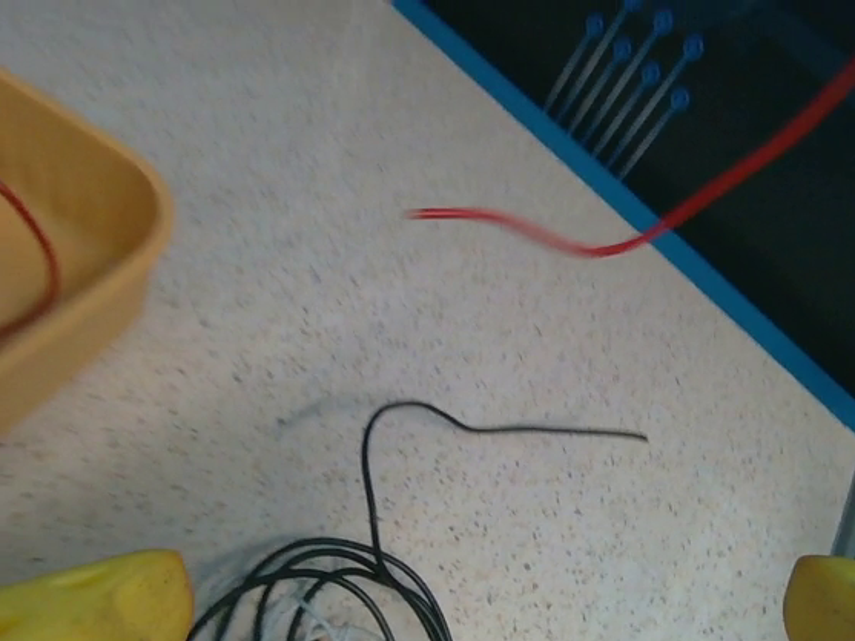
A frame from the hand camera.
Looking down the gripper's axis, how far ahead of the tips is the yellow tray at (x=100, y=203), in cm? Leave out the unit.
21.9
Relative to the gripper's current aim, how far over and up or down is the yellow tray, in cm? Leave out the unit. Use signs: + is right and down.
-18.7, -1.4
